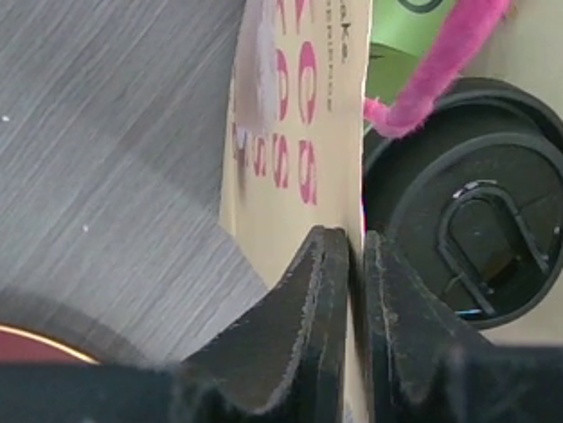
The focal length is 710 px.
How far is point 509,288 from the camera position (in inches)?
9.03

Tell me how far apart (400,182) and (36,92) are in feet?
0.852

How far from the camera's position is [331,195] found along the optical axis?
5.79 inches

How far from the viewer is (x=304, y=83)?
16.5 centimetres

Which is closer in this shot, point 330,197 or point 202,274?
point 330,197

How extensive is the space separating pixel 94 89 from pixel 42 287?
0.114 meters

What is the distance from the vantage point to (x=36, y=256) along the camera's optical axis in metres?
0.412

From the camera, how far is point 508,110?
0.218 m

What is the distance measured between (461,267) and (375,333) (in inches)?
5.33

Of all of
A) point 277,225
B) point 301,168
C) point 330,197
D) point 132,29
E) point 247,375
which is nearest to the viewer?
point 247,375

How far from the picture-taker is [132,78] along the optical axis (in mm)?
398

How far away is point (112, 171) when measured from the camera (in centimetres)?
40.6

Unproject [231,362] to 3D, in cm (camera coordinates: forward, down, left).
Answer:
(8.3, 1.7, 0.5)

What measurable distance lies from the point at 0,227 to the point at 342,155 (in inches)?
12.47

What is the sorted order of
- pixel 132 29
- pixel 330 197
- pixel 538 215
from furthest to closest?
1. pixel 132 29
2. pixel 538 215
3. pixel 330 197

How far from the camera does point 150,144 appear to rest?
405 millimetres

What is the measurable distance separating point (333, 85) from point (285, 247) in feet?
0.203

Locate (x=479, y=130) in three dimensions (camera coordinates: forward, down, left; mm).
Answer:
(207, -24, -60)

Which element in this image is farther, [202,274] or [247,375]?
[202,274]

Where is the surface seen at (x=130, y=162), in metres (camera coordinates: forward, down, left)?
(0.406, -0.028, 0.083)

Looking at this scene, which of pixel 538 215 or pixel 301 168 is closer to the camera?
pixel 301 168

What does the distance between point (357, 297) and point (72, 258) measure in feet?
1.015

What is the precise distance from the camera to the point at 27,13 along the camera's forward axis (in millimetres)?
389
